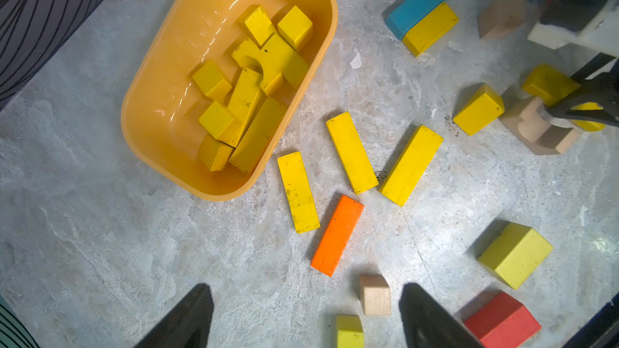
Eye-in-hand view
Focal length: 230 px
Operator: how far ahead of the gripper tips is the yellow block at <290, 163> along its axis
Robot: The forward offset of the yellow block at <290, 163> from the gripper's fingertips along the tool axis is 18.6 centimetres.
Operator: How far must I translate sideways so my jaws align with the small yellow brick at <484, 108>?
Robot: The side-to-side move that centers the gripper on the small yellow brick at <484, 108> is 20.1 centimetres to the right.
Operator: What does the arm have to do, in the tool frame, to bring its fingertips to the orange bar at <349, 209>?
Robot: Using the gripper's own axes, the move from the fingertips to the orange bar at <349, 209> is 5.2 centimetres to the right, 8.4 centimetres down and 15.7 centimetres forward.
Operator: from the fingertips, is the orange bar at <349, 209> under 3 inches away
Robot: No
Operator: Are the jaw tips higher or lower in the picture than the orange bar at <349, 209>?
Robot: The jaw tips are lower in the picture.
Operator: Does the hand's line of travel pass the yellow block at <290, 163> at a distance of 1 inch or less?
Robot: No
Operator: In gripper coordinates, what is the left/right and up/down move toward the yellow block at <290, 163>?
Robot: The in-plane displacement from the gripper axis to the yellow block at <290, 163> amounts to 1.9 centimetres to the left and 4.2 centimetres down.
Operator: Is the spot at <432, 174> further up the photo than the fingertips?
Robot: Yes.
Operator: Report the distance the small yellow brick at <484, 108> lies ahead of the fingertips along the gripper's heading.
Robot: The along-axis distance from the fingertips to the small yellow brick at <484, 108> works out to 19.4 centimetres.
